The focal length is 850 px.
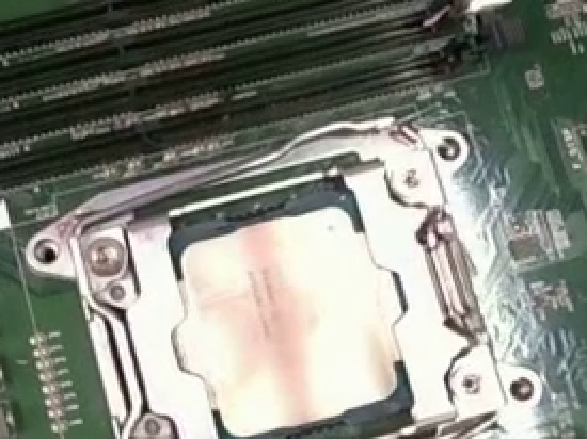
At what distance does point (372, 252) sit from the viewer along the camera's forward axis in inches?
7.40

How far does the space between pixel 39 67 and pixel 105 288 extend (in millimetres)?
52

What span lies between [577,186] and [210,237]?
3.41 inches

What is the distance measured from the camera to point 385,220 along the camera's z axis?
19.0cm

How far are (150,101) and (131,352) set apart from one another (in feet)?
0.18

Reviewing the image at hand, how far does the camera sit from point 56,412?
177 mm

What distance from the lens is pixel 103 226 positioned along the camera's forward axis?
183mm

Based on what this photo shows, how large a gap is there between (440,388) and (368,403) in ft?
0.05

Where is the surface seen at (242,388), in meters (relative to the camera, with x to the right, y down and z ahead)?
(-0.011, 0.036, 0.178)

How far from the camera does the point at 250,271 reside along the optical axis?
0.595 feet

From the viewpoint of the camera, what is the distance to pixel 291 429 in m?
0.18

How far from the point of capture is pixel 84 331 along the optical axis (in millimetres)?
181

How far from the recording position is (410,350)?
18.6 cm

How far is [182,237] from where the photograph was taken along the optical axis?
183 millimetres

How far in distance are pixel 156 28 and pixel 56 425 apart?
3.59 inches

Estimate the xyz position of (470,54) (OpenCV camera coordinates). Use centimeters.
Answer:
(3.8, -3.6, 19.1)

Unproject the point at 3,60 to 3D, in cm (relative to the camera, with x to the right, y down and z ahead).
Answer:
(-6.5, -3.6, 18.5)
